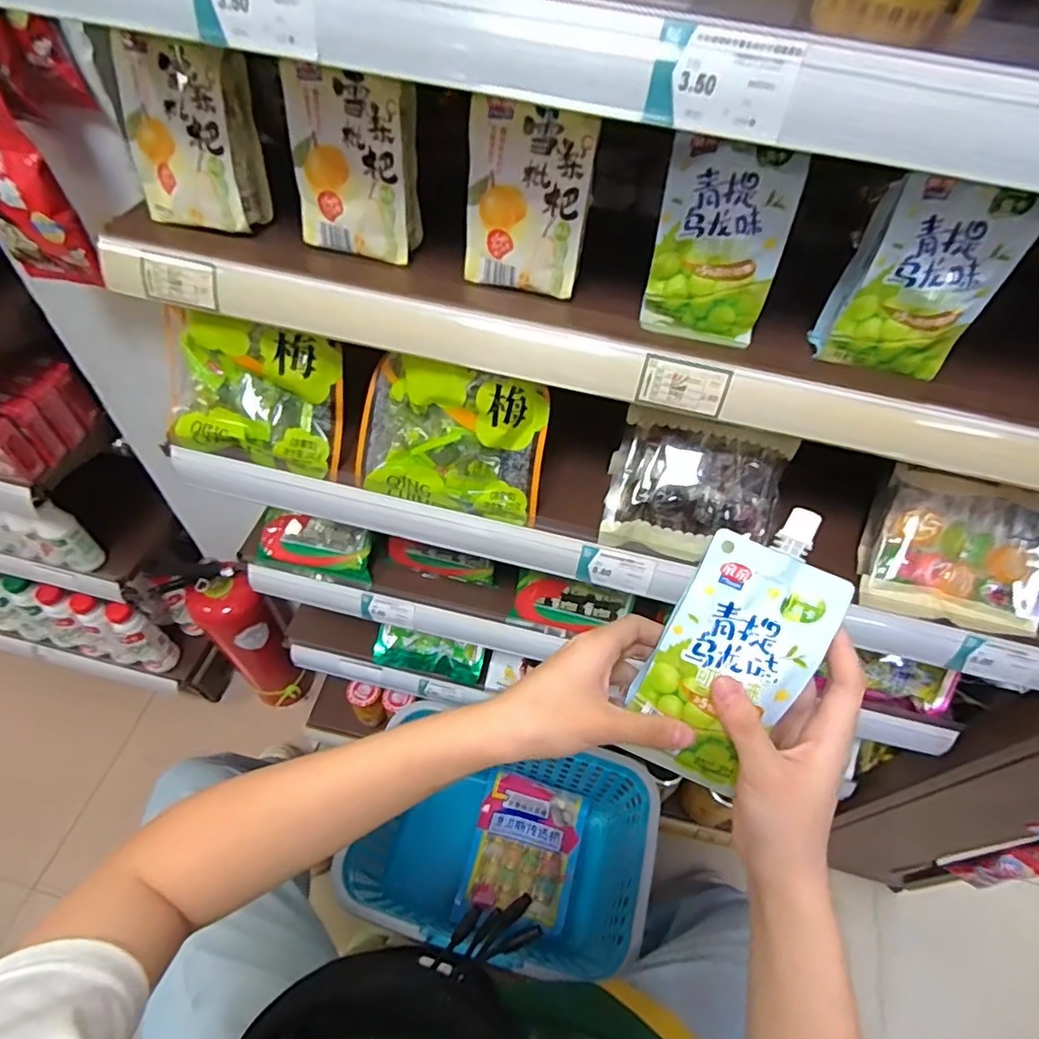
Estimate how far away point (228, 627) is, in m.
1.05
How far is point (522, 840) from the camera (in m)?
0.90
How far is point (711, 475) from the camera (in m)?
0.51
